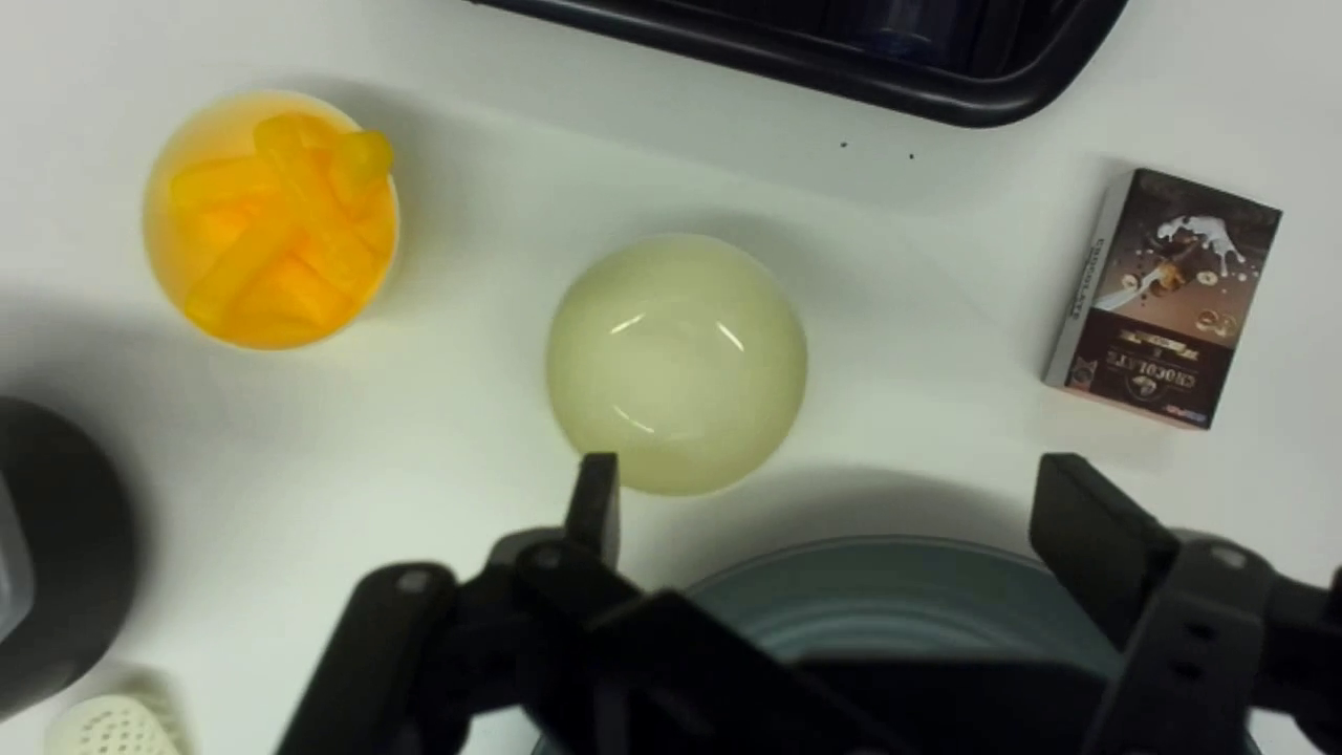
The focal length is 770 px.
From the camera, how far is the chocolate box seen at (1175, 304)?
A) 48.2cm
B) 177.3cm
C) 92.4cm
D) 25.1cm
D)
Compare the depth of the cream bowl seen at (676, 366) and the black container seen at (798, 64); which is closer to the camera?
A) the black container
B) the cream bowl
A)
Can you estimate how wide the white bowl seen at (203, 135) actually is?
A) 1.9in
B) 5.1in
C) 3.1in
C)
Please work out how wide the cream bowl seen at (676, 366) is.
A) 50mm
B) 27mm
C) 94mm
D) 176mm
C)
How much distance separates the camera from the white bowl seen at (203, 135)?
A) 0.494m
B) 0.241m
B)
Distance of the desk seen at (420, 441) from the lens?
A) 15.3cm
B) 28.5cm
B)
